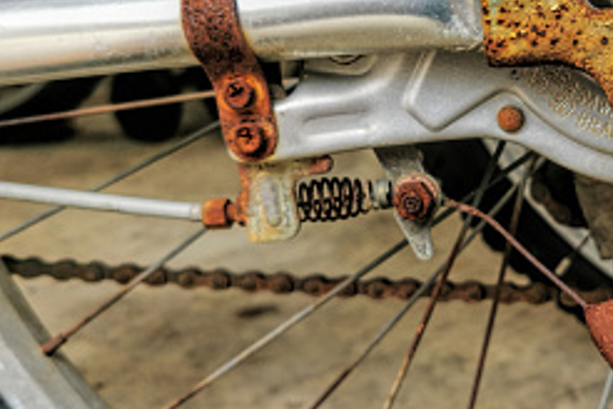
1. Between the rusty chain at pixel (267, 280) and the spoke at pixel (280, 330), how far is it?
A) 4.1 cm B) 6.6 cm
B
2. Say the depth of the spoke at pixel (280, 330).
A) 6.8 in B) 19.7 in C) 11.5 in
B
